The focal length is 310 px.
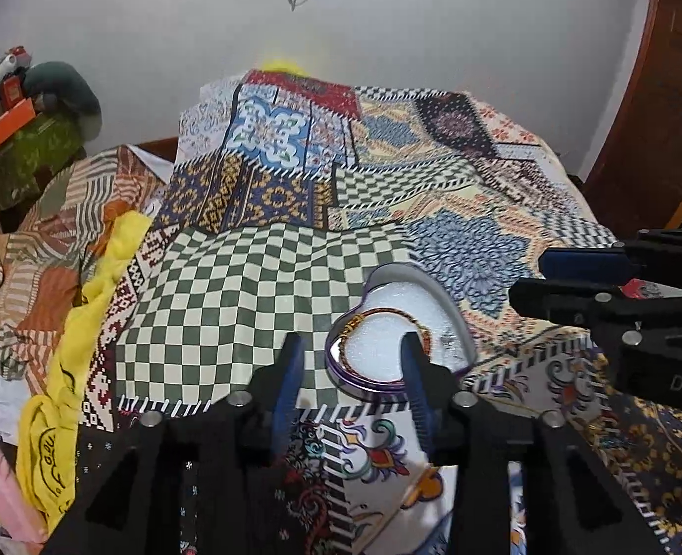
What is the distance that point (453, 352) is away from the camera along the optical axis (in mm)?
193

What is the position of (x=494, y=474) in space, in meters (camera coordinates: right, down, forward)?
(0.033, 0.043, 0.050)

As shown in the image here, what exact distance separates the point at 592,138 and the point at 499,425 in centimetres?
237.0

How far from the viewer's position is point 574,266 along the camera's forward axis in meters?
0.124

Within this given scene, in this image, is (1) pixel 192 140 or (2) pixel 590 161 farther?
(2) pixel 590 161

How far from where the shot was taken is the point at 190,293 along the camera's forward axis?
0.743 ft

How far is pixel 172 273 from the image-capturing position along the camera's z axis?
0.240 m

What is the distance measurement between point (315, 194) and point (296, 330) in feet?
0.716

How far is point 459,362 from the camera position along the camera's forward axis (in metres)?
0.185

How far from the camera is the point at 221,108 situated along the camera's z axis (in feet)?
1.337

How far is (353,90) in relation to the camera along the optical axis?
2.129 ft

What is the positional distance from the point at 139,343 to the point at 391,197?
1.066 ft

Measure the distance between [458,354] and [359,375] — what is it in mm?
68

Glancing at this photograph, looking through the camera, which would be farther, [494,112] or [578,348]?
[494,112]

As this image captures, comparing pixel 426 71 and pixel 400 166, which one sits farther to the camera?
pixel 426 71

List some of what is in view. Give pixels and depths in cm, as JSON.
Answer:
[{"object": "heart-shaped tin", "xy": [359, 381], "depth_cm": 18.2}, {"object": "yellow cloth", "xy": [100, 292], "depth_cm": 26.5}]

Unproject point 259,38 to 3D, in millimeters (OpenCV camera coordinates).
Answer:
(-345, -956, 921)

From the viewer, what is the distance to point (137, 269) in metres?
0.285
